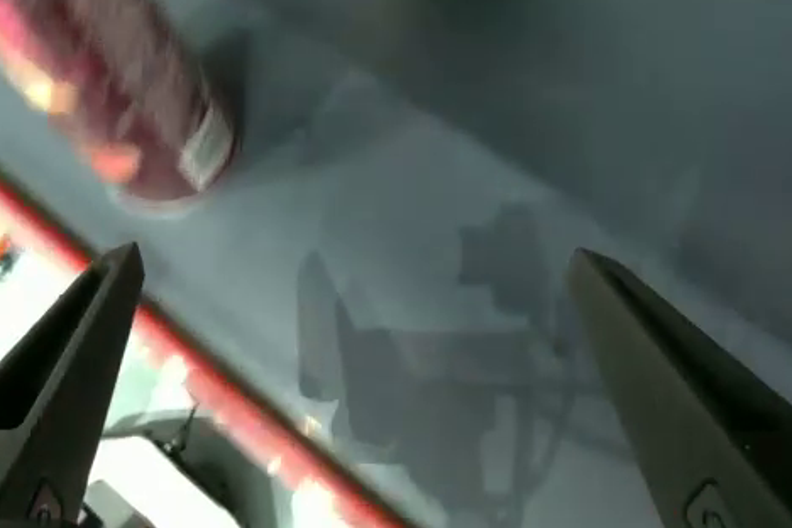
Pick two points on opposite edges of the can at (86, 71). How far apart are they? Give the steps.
Actual size ~ 5.2 cm
Edges: (43, 111), (160, 7)
Apparent size = sqrt((160 - 43)**2 + (111 - 7)**2) = 157 px
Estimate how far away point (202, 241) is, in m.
0.254
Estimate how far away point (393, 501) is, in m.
0.226
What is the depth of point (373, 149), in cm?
25.8
